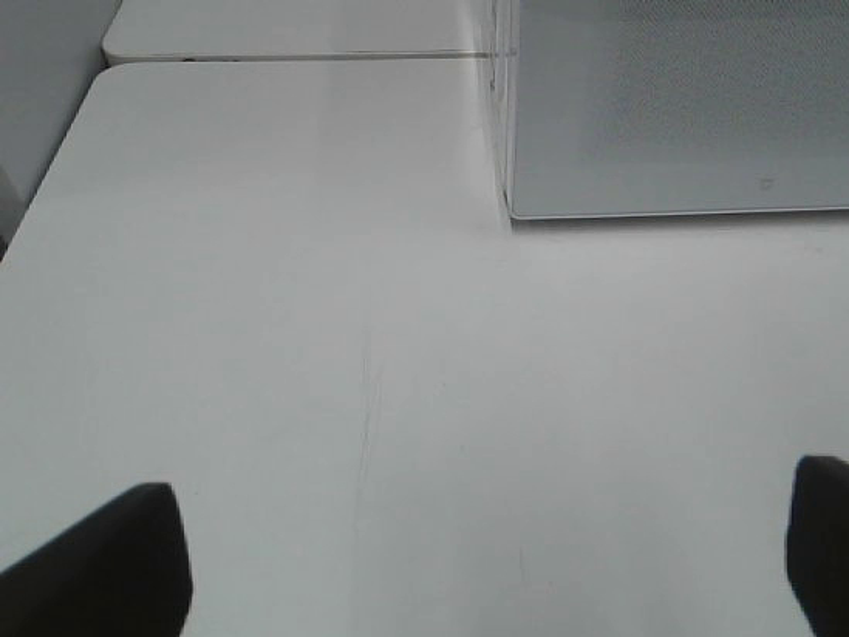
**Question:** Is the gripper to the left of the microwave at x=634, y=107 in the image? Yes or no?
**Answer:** yes

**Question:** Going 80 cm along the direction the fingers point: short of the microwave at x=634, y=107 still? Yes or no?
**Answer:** no

